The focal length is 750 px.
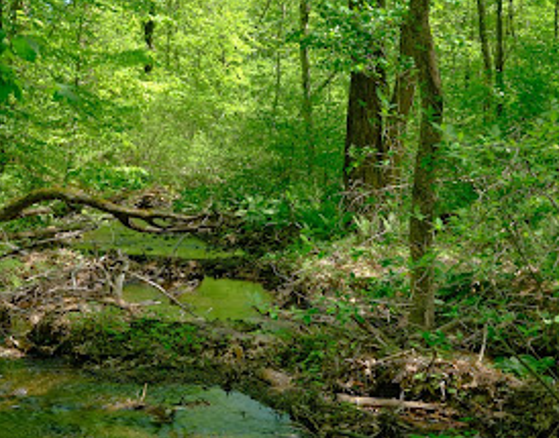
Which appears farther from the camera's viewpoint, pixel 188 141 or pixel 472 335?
pixel 188 141

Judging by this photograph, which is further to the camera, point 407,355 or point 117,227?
point 117,227

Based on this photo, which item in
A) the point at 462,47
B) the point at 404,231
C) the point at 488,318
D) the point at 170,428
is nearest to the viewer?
the point at 488,318

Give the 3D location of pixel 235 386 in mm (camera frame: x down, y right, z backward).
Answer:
(1424, -387, -6427)

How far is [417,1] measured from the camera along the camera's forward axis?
6.29 metres

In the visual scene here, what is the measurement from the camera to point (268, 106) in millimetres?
18119

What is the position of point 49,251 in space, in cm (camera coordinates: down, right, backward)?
(41, -290, -923)

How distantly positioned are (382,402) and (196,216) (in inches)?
136

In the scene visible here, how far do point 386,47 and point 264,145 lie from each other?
584cm

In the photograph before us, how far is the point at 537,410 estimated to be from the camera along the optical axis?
216 inches

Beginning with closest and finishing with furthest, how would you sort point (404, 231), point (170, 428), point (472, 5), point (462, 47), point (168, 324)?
point (170, 428) → point (168, 324) → point (404, 231) → point (462, 47) → point (472, 5)

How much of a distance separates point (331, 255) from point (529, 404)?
378 centimetres

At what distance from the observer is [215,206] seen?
10.9 metres

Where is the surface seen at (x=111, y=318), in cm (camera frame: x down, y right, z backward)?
(100, -170, -743)

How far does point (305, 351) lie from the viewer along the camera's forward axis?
6.85 meters

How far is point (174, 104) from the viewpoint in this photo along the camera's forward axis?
1728 cm

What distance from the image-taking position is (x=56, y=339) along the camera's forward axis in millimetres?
7123

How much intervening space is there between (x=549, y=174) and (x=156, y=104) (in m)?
14.0

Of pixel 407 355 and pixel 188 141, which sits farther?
pixel 188 141

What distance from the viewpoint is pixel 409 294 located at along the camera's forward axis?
6927 millimetres

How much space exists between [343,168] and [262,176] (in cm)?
296

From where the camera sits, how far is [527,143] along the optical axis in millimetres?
4512

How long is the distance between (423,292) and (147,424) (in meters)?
2.55
